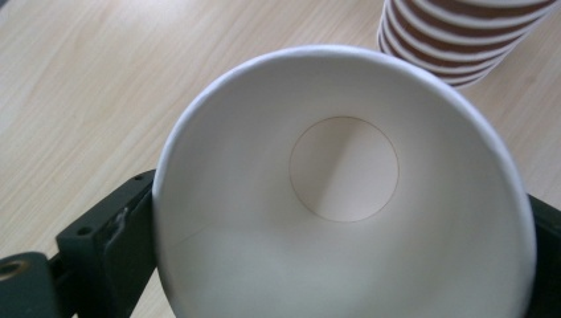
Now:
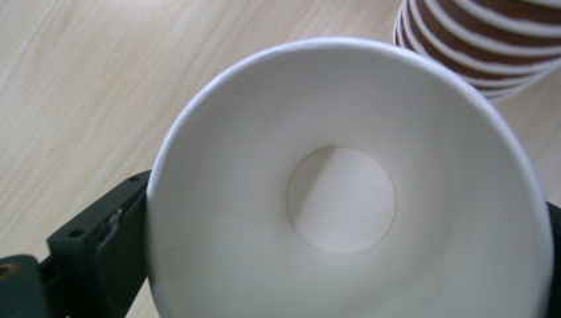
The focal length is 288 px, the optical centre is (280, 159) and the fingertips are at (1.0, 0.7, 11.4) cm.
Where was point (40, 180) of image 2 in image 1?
[72, 147]
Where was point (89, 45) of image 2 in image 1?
[122, 37]
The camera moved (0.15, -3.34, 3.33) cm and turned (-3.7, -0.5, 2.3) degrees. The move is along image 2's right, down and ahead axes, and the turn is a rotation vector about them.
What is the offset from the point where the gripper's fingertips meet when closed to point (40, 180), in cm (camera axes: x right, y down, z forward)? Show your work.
In image 1: (72, 147)
Lens distortion: small
Corrected for the turn = (72, 147) rotated by (3.7, 0.5, -2.3) degrees = (74, 137)
Shift in y = 137 - 180 = -43 px
Pixels from centre = 137 - 159 = -22 px
Depth = (focal length × move down - pixels from centre × move ahead) / shift = (288 × (-3.34) - (-22) × 3.33) / (-43) = (-961.92 - (-73.26)) / (-43) = -888.66 / (-43) = 20.7 cm
Right of the camera ≈ -17.5 cm
Down from the camera ≈ 1.6 cm
Offset = (right, down, depth) - fingertips = (-17.5, 1.6, 20.7) - (1.0, 0.7, 11.4) = (-18.5, 0.9, 9.3) cm
Between the fingers? no
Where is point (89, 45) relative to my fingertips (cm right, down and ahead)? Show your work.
In image 1: (122, 37)
Lens distortion: small
Corrected for the turn = (122, 37) rotated by (3.7, 0.5, -2.3) degrees = (115, 22)
Shift in x = 115 - 89 = 26 px
Pixels from centre = 115 - 280 = -165 px
Depth = (focal length × move right - pixels from centre × move ahead) / shift = (288 × 0.15 - (-165) × 3.33) / 26 = (43.2 - (-549.45)) / 26 = 592.65 / 26 = 22.8 cm
Right of the camera ≈ -15.3 cm
Down from the camera ≈ -9.1 cm
Offset = (right, down, depth) - fingertips = (-15.3, -9.1, 22.8) - (1.0, 0.7, 11.4) = (-16.3, -9.8, 11.4) cm
Between the fingers? no
